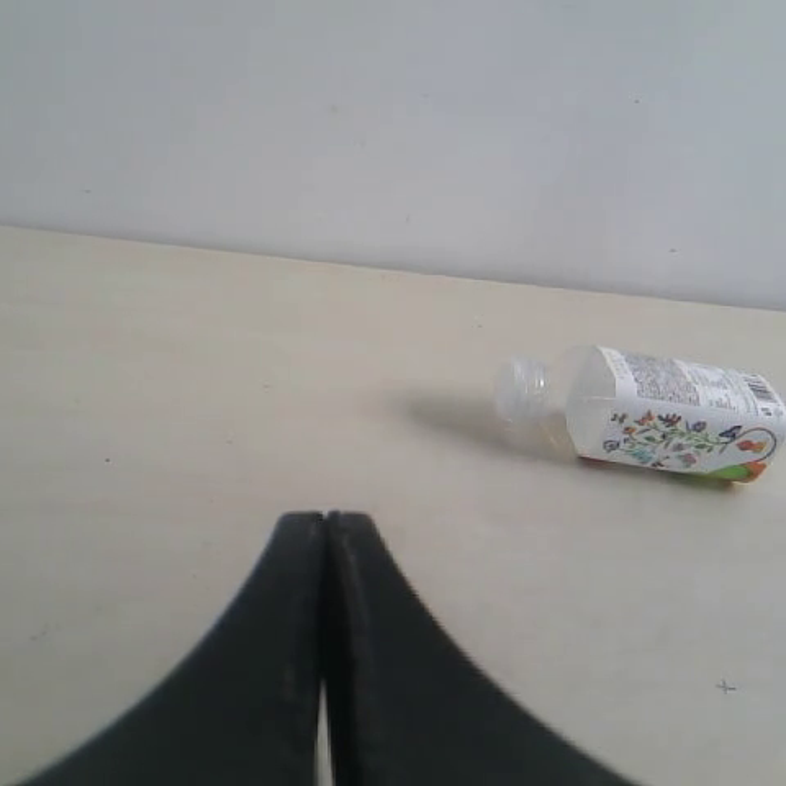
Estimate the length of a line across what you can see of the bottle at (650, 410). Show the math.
True span ≈ 6.8 cm
Edge pixels: (641, 465), (659, 359)
Span in the image = √((659 − 641)² + (465 − 359)²) = 108 px
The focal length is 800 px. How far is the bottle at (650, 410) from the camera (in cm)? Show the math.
Depth = focal length × true span / span in the image = 800 × 6.8 / 108 = 50.4 cm
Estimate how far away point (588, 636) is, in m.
0.40
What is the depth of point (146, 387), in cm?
48.5
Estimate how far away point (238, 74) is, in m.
0.56
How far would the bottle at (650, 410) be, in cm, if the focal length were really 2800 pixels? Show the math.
Depth = focal length × true span / span in the image = 2800 × 6.8 / 108 = 176.3 cm
